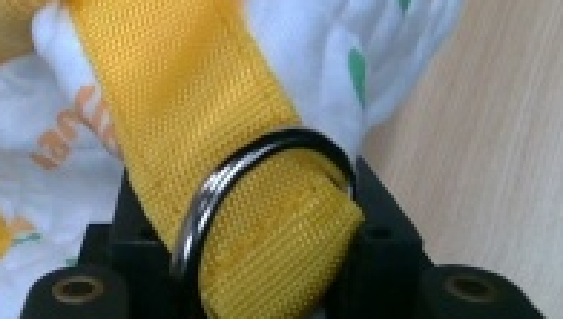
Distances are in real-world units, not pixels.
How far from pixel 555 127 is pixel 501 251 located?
0.158 ft

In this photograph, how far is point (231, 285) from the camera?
7.7 cm

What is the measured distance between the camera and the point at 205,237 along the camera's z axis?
2.95 inches

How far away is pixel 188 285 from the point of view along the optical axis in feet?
0.25

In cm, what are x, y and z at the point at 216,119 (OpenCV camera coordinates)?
(-0.8, -0.5, 7.7)

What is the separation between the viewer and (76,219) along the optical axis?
11.6 cm

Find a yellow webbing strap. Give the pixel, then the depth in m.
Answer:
(199, 81), 0.077 m

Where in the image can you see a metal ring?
(254, 188)

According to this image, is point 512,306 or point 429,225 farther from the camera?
point 429,225

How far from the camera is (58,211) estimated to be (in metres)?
0.12

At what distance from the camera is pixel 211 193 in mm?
74

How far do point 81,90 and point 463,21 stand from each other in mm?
183

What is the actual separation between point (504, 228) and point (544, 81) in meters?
0.06

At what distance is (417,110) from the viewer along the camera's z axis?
225mm

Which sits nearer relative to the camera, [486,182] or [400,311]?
[400,311]

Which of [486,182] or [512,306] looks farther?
[486,182]

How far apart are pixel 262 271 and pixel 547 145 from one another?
0.18 m

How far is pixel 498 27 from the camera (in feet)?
0.78

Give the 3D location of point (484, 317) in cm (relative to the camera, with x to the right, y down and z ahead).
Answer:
(2.1, 1.7, 7.2)
